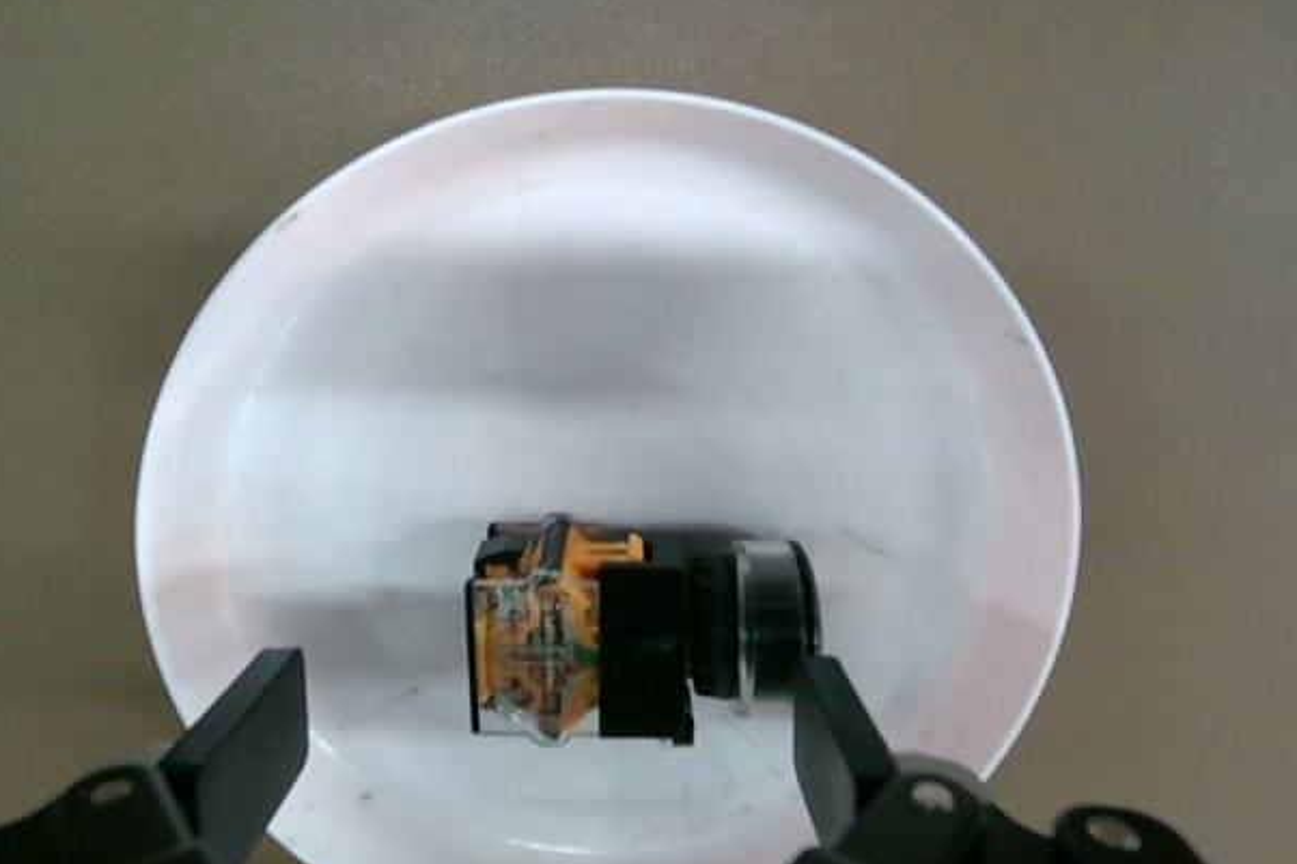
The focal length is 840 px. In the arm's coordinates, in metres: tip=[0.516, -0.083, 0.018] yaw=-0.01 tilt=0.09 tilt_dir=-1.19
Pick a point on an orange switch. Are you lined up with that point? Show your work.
Orange switch: at (608, 636)
Where the gripper would land: (558, 675)
Offset right in the image ≈ 0.010 m
Offset up in the image ≈ 0.011 m
Image right, in the arm's axes = (cos(yaw), sin(yaw)) = (cos(-0.01), sin(-0.01)) = (1.000, -0.010)
Image up, in the arm's axes = (-sin(yaw), cos(yaw)) = (0.010, 1.000)
Move = offset right × image right + offset up × image up = 0.010 × (1.000, -0.010) + 0.011 × (0.010, 1.000) = (0.010, 0.011) m
New position = tip + move = (0.516, -0.083) + (0.010, 0.011) = (0.526, -0.072) m
Length of the move = √(0.010² + 0.011²) = 0.015 m
Lined up (within 0.02 m)? 0.015 < 0.02, so yes
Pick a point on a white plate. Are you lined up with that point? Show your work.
White plate: at (565, 281)
Where the gripper would land: (558, 675)
Offset right in the image ≈ 0.003 m
Offset up in the image ≈ 0.075 m
Image right, in the arm's axes = (cos(yaw), sin(yaw)) = (cos(-0.01), sin(-0.01)) = (1.000, -0.010)
Image up, in the arm's axes = (-sin(yaw), cos(yaw)) = (0.010, 1.000)
Move = offset right × image right + offset up × image up = 0.003 × (1.000, -0.010) + 0.075 × (0.010, 1.000) = (0.004, 0.075) m
New position = tip + move = (0.516, -0.083) + (0.004, 0.075) = (0.520, -0.008) m
Length of the move = √(0.004² + 0.075²) = 0.075 m
Lined up (within 0.02 m)? 0.075 ≥ 0.02, so no
